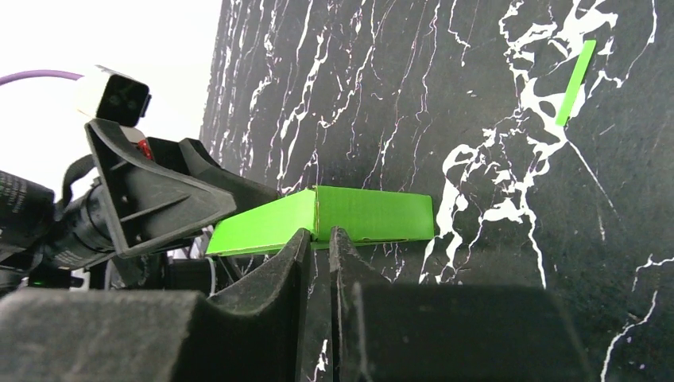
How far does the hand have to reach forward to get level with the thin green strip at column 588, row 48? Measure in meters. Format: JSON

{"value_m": 0.052}

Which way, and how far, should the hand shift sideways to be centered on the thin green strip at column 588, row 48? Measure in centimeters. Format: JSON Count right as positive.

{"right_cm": 11.1}

